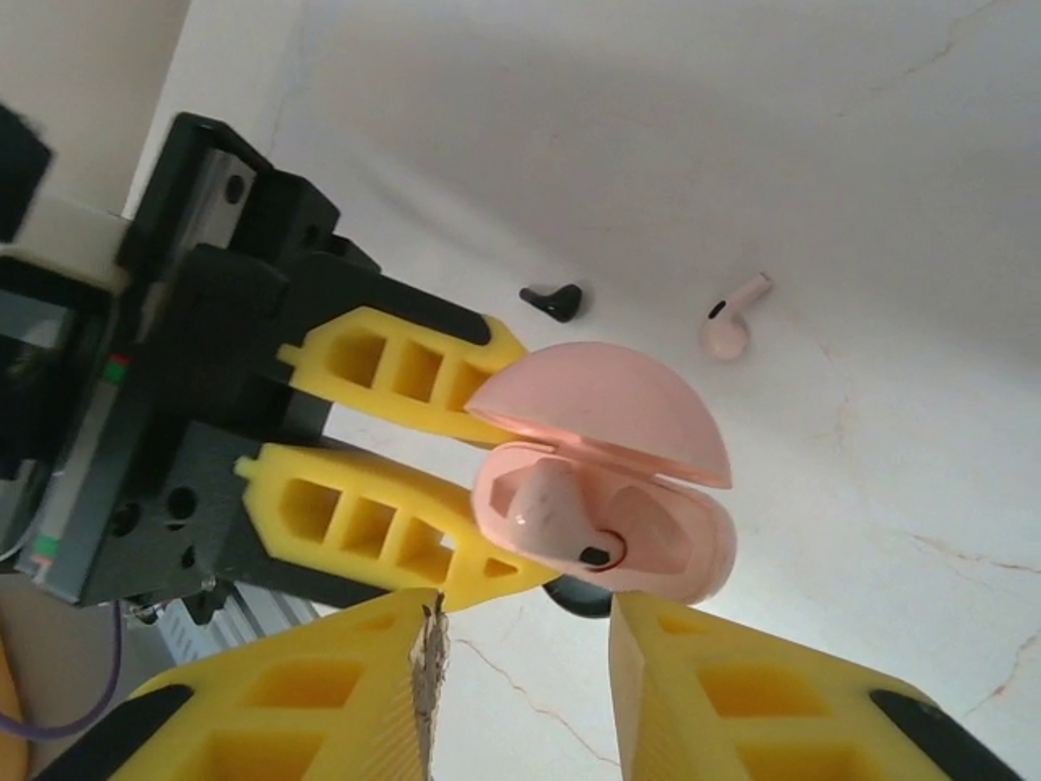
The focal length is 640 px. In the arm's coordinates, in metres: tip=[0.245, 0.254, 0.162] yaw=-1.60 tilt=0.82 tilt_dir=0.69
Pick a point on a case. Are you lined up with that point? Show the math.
Case: at (635, 488)
Going straight down, the gripper lands at: (780, 534)
Error right in the picture ≈ 0.008 m (measured parallel to the ground, though from here the point appears left of the landing spot)
Error up in the picture ≈ 0.019 m
Picture right, in the arm's axes = (cos(yaw), sin(yaw)) = (cos(-1.60), sin(-1.60)) = (-0.029, -1.000)
Picture up, in the arm's axes = (-sin(yaw), cos(yaw)) = (1.000, -0.029)
Move = error right × picture right + error up × picture up = 0.008 × (-0.029, -1.000) + 0.019 × (1.000, -0.029) = (0.019, -0.009) m
Goal = tip + move = (0.245, 0.254) + (0.019, -0.009) = (0.264, 0.245) m
Distance to move = √(0.019² + (-0.009)²) = 0.021 m
Lined up (within 0.02 m)? 0.021 ≥ 0.02, so no
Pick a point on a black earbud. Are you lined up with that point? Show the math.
Black earbud: at (555, 301)
Going straight down, the gripper lands at: (780, 534)
Error right in the picture ≈ -0.082 m
Error up in the picture ≈ 0.090 m
Picture right, in the arm's axes = (cos(yaw), sin(yaw)) = (cos(-1.60), sin(-1.60)) = (-0.029, -1.000)
Picture up, in the arm's axes = (-sin(yaw), cos(yaw)) = (1.000, -0.029)
Move = error right × picture right + error up × picture up = -0.082 × (-0.029, -1.000) + 0.090 × (1.000, -0.029) = (0.092, 0.079) m
Goal = tip + move = (0.245, 0.254) + (0.092, 0.079) = (0.337, 0.333) m
Distance to move = √(0.092² + 0.079²) = 0.121 m
Lined up (within 0.02 m)? 0.121 ≥ 0.02, so no
